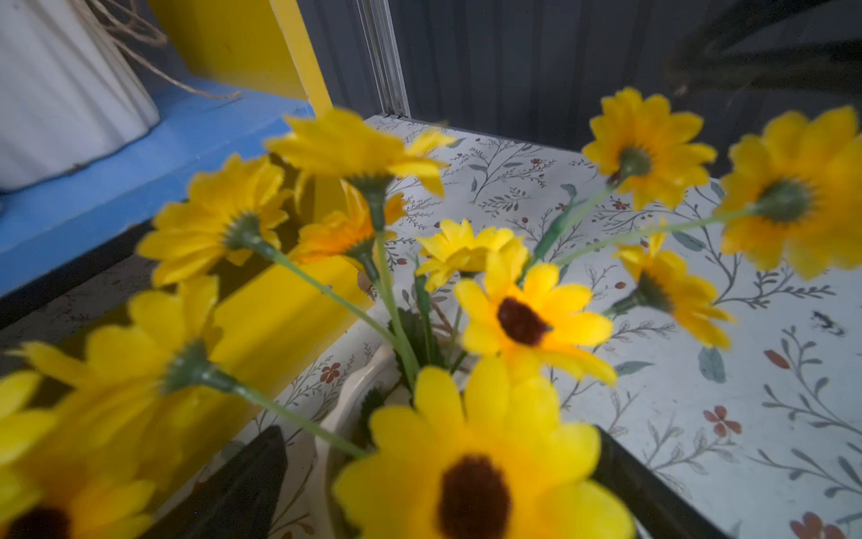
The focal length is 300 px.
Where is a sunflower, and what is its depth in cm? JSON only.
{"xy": [642, 148], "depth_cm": 10.2}
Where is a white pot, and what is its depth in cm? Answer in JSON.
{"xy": [76, 103], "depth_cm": 12.2}
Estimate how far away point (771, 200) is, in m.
0.089
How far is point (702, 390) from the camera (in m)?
0.166
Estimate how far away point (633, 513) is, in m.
0.069
